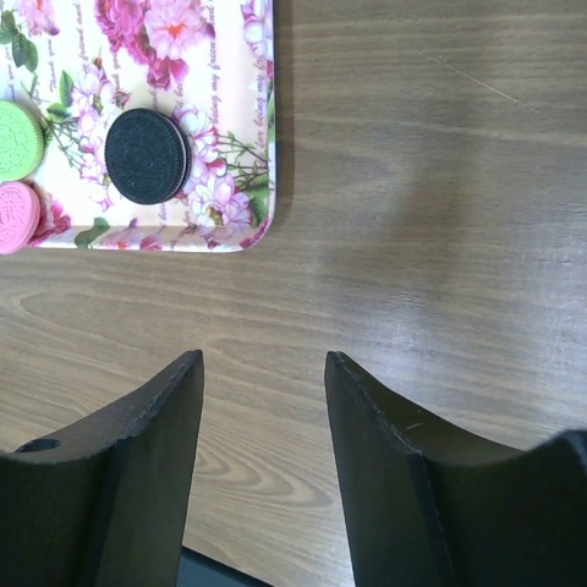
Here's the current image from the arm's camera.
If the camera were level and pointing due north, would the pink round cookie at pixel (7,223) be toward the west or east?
west

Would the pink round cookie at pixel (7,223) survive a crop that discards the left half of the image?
no

